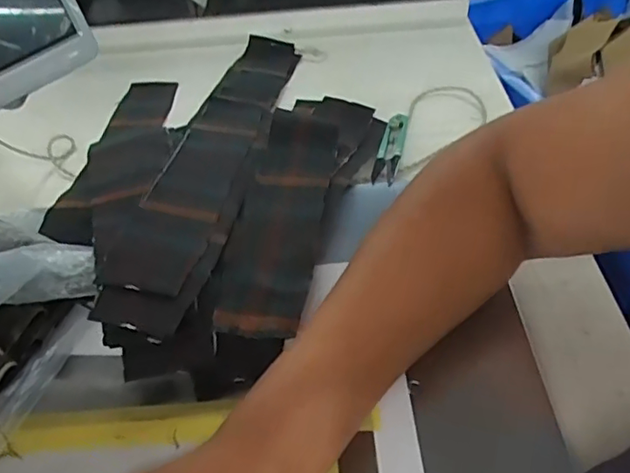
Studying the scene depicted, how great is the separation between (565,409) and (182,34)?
593 mm

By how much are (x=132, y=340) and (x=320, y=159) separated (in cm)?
20.7

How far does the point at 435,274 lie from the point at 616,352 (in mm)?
140

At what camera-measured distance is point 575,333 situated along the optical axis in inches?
14.67

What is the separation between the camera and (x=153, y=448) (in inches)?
12.72

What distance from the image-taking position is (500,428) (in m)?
0.373

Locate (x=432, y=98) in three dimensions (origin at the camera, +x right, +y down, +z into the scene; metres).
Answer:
(0.115, -0.136, 0.563)

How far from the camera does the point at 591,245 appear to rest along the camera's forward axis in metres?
0.327

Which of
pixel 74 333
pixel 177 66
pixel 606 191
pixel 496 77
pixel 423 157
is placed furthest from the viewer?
pixel 177 66

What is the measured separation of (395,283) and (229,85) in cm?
37.0

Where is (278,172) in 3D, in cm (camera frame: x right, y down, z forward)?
(-2.9, -5.1, 45.3)

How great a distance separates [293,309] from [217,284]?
5.3cm

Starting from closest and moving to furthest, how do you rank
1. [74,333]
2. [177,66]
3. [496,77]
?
1. [74,333]
2. [496,77]
3. [177,66]

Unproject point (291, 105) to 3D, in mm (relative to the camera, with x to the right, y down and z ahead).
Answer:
(-23, -132, 577)

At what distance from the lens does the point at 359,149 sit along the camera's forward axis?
19.57 inches

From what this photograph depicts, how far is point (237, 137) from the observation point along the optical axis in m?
0.521

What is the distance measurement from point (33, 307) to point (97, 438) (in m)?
0.095

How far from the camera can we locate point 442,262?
12.31 inches

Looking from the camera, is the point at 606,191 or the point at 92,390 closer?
the point at 606,191

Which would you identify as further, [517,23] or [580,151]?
[517,23]

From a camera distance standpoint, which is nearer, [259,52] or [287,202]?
[287,202]

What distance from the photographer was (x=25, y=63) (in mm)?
470

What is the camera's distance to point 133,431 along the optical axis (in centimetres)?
33.2
